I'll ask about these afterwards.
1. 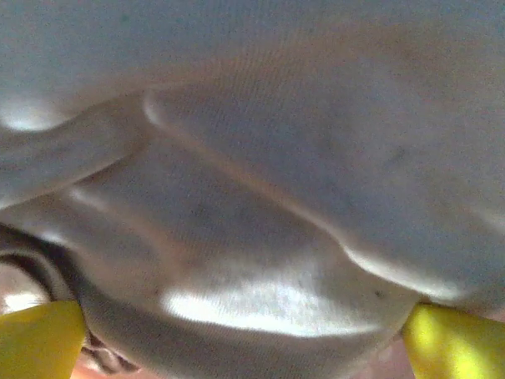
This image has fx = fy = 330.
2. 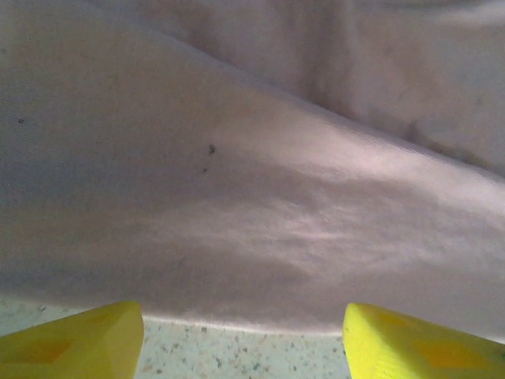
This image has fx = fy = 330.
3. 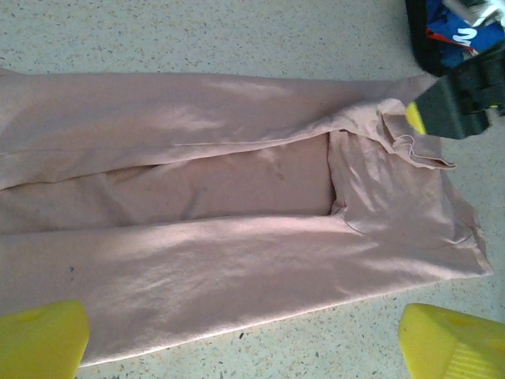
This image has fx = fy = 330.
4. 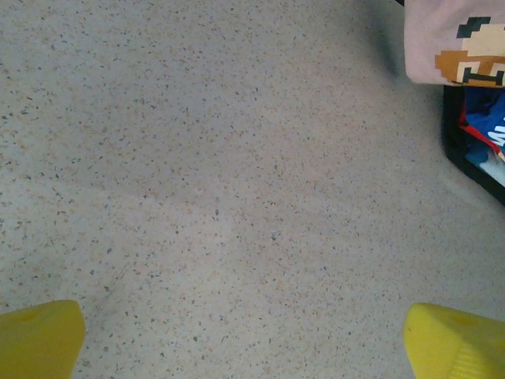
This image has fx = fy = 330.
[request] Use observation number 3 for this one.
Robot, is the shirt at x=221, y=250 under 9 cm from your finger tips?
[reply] no
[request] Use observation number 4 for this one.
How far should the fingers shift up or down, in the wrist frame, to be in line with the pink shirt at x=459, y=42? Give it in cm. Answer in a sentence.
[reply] In the wrist view, the vertical jog that puts the tool tip in line with the pink shirt at x=459, y=42 is 6.7 cm up.
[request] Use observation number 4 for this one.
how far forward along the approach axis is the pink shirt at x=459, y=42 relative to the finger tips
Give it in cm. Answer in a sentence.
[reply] Along the gripper's pointing direction, the pink shirt at x=459, y=42 lies ahead of the fingertips by 34.6 cm.
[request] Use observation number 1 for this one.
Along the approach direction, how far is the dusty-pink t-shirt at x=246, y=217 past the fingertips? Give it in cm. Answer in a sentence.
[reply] Moving straight along its axis, the tool tip reaches the level of the dusty-pink t-shirt at x=246, y=217 after 0.7 cm.
